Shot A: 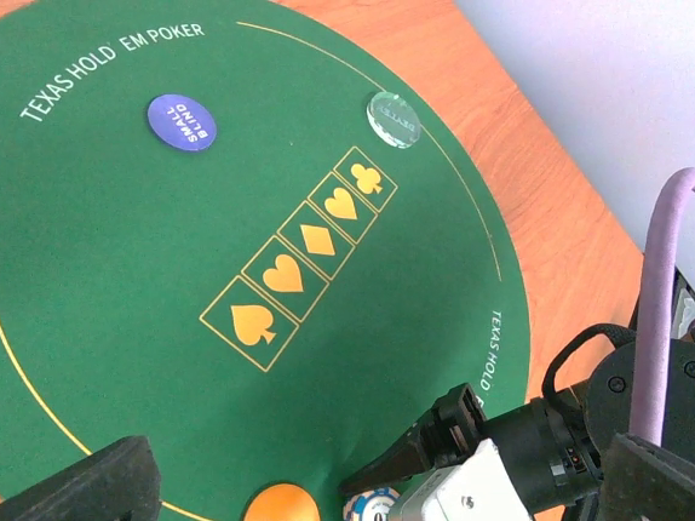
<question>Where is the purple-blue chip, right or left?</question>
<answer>left</answer>
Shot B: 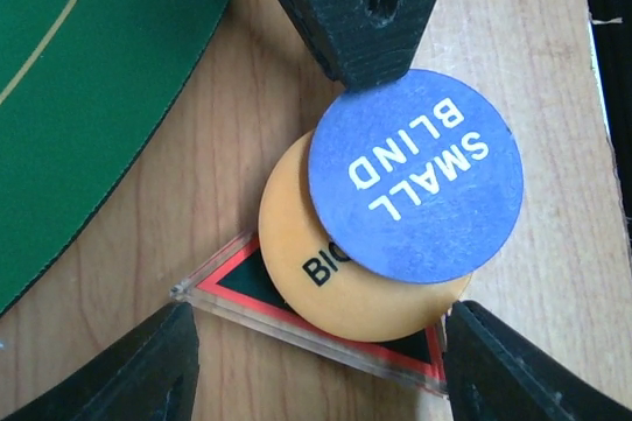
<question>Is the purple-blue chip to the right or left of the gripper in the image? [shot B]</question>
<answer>right</answer>
